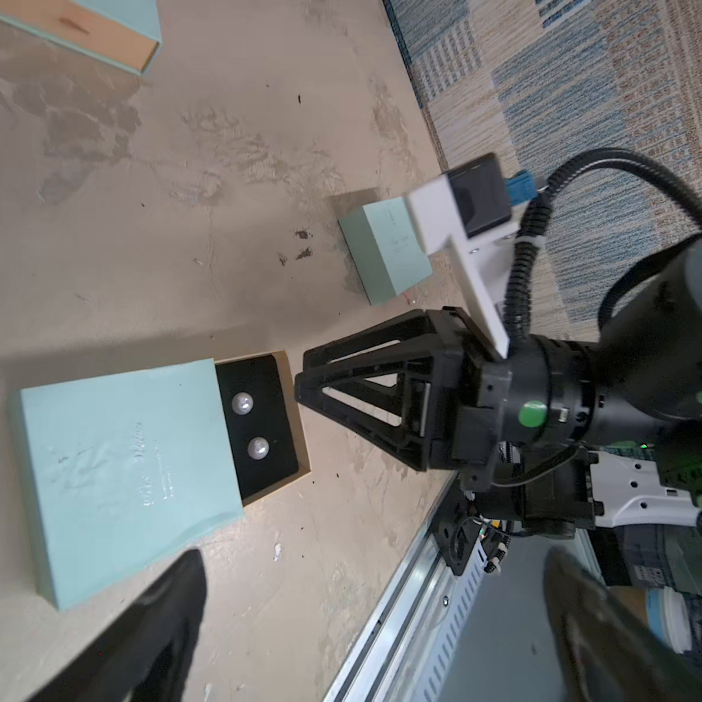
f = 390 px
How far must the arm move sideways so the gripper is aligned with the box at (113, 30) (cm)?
16.2 left
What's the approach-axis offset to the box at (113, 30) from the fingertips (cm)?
23.3
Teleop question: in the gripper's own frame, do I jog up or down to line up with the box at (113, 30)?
up
